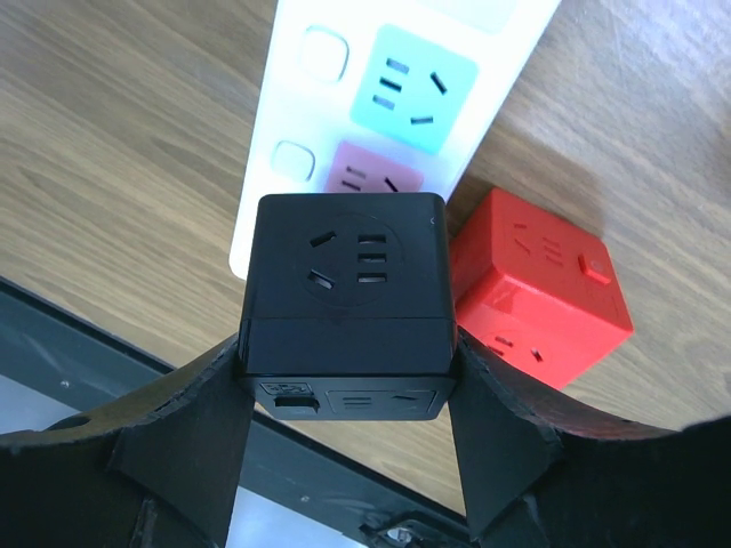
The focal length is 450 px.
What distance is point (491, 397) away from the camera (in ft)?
0.29

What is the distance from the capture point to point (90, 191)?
242 millimetres

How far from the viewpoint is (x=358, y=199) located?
0.451 feet

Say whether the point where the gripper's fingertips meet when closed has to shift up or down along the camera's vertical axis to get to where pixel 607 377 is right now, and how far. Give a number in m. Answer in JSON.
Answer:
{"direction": "down", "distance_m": 0.039}

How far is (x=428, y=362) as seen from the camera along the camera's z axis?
0.12 meters

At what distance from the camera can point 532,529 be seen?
0.227 feet

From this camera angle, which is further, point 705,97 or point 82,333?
point 82,333

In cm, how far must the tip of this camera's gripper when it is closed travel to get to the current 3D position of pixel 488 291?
5.0

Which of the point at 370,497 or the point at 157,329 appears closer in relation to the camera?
the point at 157,329

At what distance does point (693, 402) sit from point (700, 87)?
0.616 ft

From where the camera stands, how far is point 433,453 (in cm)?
35.2

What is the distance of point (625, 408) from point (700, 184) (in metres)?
0.15

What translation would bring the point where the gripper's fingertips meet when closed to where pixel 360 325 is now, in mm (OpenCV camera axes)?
(3, -6, -28)

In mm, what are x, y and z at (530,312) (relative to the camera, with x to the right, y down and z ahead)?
(57, 12, 159)

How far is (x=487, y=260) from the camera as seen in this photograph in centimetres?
15.9

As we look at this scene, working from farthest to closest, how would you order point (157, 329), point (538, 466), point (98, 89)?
point (157, 329) → point (98, 89) → point (538, 466)

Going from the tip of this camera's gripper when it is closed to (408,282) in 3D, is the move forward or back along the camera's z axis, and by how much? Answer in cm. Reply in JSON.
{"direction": "back", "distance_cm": 2.3}

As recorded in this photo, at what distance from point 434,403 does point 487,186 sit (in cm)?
10.3

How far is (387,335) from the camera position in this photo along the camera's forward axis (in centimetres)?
12.0

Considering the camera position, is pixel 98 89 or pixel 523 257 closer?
pixel 523 257

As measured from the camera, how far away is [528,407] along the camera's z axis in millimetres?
80

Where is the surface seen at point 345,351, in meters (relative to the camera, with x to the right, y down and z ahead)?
(-0.006, 0.019, 0.119)

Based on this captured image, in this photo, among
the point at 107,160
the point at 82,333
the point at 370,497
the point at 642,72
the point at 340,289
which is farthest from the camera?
the point at 370,497

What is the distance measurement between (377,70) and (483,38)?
0.111ft

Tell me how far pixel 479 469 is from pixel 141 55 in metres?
0.20

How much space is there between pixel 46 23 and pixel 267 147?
0.11 meters

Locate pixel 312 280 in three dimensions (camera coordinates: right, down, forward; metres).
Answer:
(-0.015, 0.001, 0.127)
